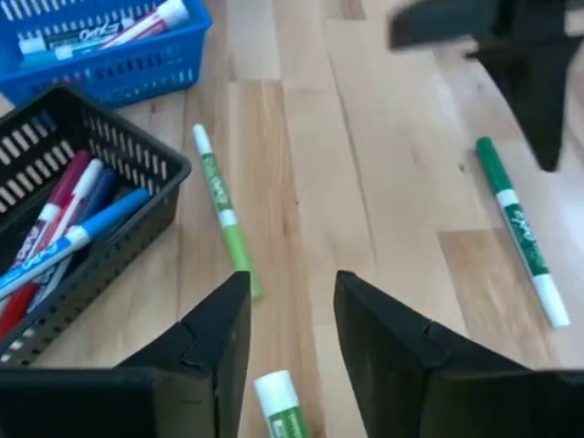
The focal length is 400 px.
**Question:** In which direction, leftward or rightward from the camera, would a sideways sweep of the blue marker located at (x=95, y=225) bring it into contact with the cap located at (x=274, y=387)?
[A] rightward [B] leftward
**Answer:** A

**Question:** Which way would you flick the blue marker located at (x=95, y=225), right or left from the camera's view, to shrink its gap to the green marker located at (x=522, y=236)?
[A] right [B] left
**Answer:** A

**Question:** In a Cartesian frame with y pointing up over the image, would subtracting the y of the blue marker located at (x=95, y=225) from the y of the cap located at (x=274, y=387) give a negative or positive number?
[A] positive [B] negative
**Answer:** B

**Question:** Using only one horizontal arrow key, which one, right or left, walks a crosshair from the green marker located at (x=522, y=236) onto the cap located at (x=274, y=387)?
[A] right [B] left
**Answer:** B

